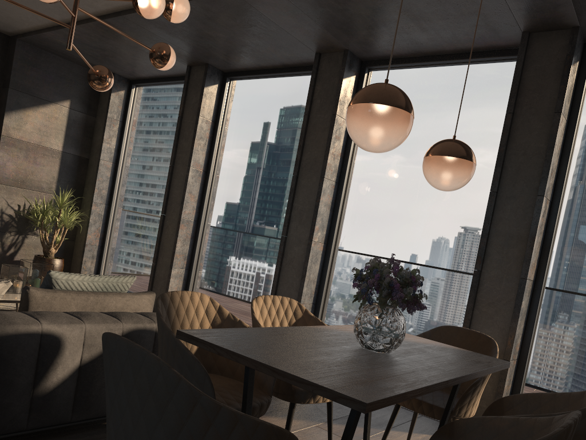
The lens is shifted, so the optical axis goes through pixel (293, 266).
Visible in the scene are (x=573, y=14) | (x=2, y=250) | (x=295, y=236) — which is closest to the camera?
(x=573, y=14)

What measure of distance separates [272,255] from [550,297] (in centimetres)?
272

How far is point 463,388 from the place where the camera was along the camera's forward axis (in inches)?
116

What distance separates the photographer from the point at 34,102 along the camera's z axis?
21.5ft

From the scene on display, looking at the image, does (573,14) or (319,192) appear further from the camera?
(319,192)

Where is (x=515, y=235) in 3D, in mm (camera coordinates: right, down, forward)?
(1632, -225, 3710)

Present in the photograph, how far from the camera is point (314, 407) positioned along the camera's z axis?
3.70 m

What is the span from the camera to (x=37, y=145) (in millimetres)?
6672

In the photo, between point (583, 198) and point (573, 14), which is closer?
point (573, 14)

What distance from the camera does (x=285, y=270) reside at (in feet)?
16.3

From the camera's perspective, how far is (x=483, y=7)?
3532 millimetres

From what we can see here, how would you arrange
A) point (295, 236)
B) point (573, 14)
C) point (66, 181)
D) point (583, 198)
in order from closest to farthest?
point (573, 14) < point (583, 198) < point (295, 236) < point (66, 181)

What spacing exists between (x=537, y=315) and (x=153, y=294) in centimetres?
281

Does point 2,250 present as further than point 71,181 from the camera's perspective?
No

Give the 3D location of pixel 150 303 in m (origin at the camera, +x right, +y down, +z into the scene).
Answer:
(-0.86, 0.22, 3.06)

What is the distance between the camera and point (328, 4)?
390cm

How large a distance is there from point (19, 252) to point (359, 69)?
4.98 meters

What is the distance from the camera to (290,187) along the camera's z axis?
4.97 meters

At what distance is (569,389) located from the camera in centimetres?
366

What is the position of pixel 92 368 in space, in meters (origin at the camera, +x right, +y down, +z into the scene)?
(-0.98, 0.50, 2.49)

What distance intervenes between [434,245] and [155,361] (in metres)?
3.57

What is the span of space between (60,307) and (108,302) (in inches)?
10.5

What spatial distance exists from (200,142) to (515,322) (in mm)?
4001
